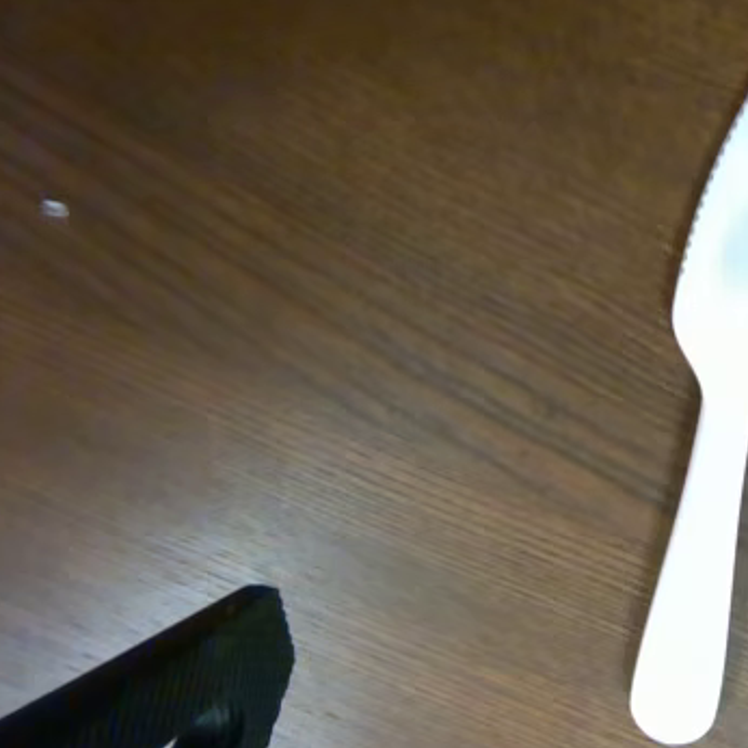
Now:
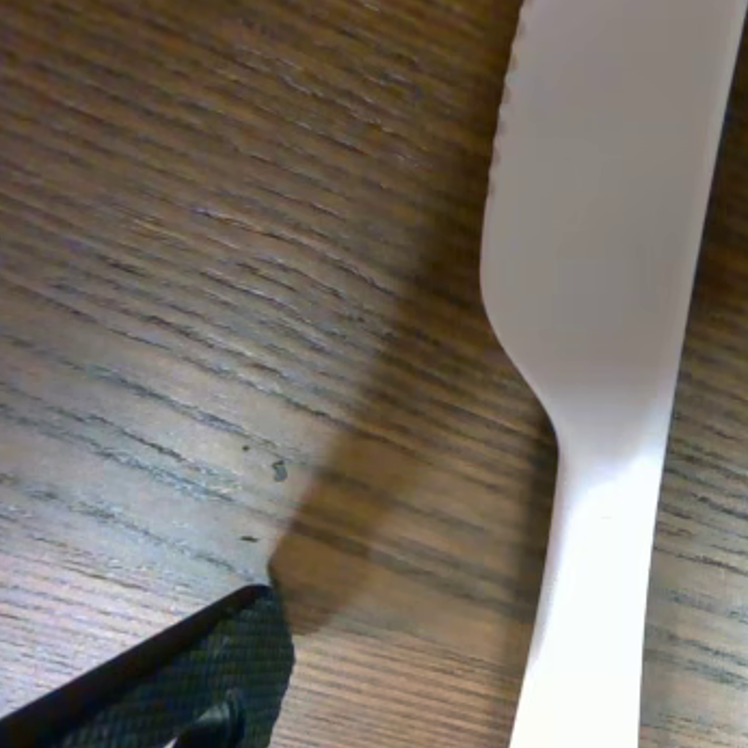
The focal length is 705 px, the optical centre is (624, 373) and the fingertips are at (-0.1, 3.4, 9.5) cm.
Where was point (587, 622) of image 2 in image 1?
[706, 514]
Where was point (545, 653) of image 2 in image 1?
[679, 536]
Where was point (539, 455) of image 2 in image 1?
[688, 409]
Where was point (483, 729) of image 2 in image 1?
[634, 591]
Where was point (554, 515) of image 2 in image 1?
[694, 446]
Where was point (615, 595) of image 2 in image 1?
[723, 496]
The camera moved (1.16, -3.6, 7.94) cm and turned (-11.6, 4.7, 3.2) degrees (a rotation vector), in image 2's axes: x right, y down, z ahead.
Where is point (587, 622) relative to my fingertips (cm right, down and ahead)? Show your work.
Same point in image 1: (706, 514)
Lens distortion: small
With the camera's turn undone = (706, 514) rotated by (11.6, -4.7, -3.2) degrees = (650, 366)
Parallax in y = 366 − 622 = -256 px
Pixels from centre = 366 − 373 = -7 px
Depth = (focal length × move down − pixels from centre × move ahead) ÷ parallax = (705 × (-3.6) − (-7) × 7.94) ÷ (-256) = (-2538 − (-55.58)) ÷ (-256) = -2482.42 ÷ (-256) = 9.7 cm
Right of the camera = (x − centre x) × depth ÷ focal length = (587 − 624) × 9.7 ÷ 705 = -0.5 cm
Down from the camera = (y − centre y) × depth ÷ focal length = (622 − 373) × 9.7 ÷ 705 = 3.4 cm
Offset = (right, down, depth) − fingertips = (-0.5, 3.4, 9.7) − (-0.1, 3.4, 9.5) = (-0.4, 0.0, 0.2) cm
Would closing now pinch that exact spot? yes
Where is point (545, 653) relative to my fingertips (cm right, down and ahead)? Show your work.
Same point in image 1: (679, 536)
Lens distortion: small
With the camera's turn undone = (679, 536) rotated by (11.6, -4.7, -3.2) degrees = (625, 389)
Parallax in y = 389 − 653 = -264 px
Pixels from centre = 389 − 373 = 16 px
Depth = (focal length × move down − pixels from centre × move ahead) ÷ parallax = (705 × (-3.6) − 16 × 7.94) ÷ (-264) = (-2538 − 127.04) ÷ (-264) = -2665.04 ÷ (-264) = 10.1 cm
Right of the camera = (x − centre x) × depth ÷ focal length = (545 − 624) × 10.1 ÷ 705 = -1.1 cm
Down from the camera = (y − centre y) × depth ÷ focal length = (653 − 373) × 10.1 ÷ 705 = 4.0 cm
Offset = (right, down, depth) − fingertips = (-1.1, 4.0, 10.1) − (-0.1, 3.4, 9.5) = (-1.0, 0.6, 0.6) cm
Would closing now pinch that exact spot? yes
